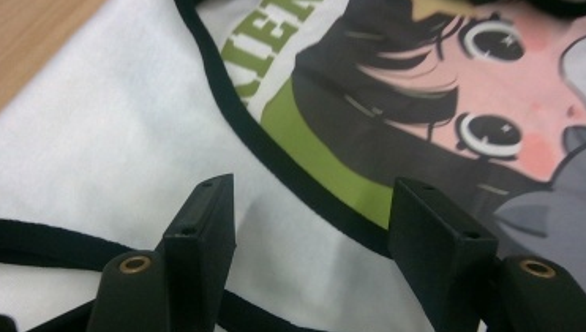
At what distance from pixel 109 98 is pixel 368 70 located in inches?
4.16

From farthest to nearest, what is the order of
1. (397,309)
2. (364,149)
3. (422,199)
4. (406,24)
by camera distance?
(406,24) > (364,149) > (397,309) > (422,199)

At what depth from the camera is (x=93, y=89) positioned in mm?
138

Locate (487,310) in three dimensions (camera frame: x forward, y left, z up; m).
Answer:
(0.068, -0.039, -0.029)

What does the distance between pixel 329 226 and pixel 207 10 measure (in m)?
0.115

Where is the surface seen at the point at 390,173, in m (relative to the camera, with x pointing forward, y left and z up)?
(0.123, -0.034, -0.003)

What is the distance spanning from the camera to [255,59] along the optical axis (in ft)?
0.477

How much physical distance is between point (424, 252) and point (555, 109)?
0.095 meters

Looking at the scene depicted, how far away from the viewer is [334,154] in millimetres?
126

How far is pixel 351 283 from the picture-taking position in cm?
10.6

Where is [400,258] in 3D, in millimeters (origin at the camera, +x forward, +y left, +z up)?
(98, -30, -26)

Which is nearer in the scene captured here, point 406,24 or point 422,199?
point 422,199

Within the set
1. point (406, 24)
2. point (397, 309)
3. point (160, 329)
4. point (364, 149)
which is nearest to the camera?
point (160, 329)

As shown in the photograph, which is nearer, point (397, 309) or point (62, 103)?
point (397, 309)

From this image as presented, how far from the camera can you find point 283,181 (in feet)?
0.396

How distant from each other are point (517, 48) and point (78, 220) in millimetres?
184

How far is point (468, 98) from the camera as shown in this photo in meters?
0.135

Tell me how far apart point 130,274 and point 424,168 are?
0.100 m

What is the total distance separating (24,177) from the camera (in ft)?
0.420

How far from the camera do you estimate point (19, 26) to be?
16.6cm

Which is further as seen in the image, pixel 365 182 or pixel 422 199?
pixel 365 182

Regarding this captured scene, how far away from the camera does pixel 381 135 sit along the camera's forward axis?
0.424ft

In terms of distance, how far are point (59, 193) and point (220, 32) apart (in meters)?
0.093
